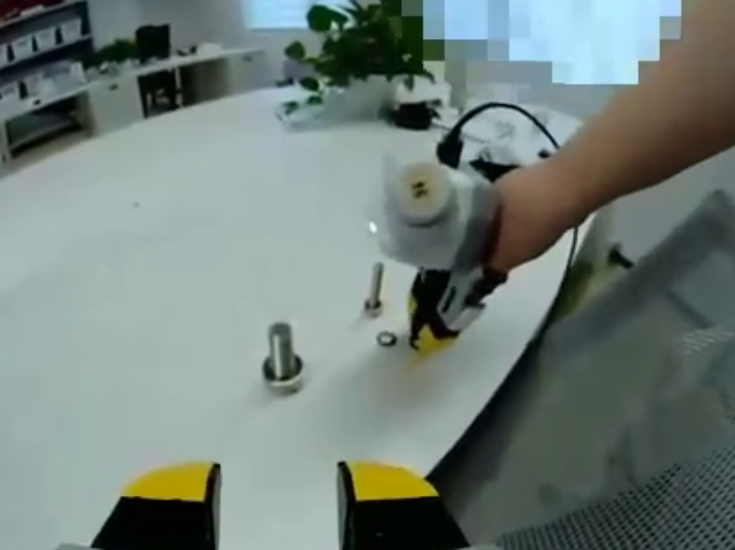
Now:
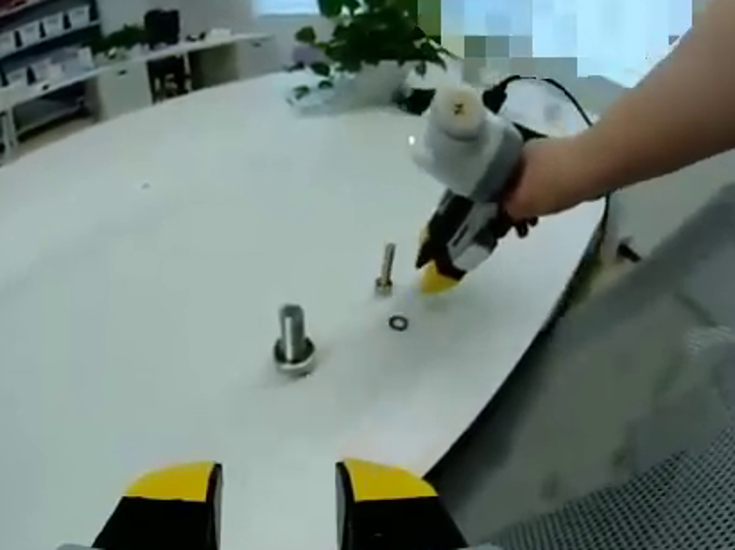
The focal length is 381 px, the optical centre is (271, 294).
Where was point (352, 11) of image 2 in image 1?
[340, 26]
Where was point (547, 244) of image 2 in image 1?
hidden
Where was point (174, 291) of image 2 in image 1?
[166, 308]
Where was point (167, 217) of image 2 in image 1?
[158, 235]
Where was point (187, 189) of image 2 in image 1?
[177, 206]
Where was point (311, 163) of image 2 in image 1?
[300, 180]
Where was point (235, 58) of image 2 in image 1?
[226, 72]
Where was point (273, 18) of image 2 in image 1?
[263, 32]
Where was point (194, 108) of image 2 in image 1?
[185, 124]
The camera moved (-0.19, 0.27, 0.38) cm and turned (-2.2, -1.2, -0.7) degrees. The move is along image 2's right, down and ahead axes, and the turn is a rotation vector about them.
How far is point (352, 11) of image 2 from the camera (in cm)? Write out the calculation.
In image 1: (340, 26)
Lens distortion: too large to triangulate
Depth by eye ≈ 76.0 cm
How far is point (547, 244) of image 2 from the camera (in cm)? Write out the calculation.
In image 1: hidden, so can't triangulate
Depth by eye ≈ 43.8 cm
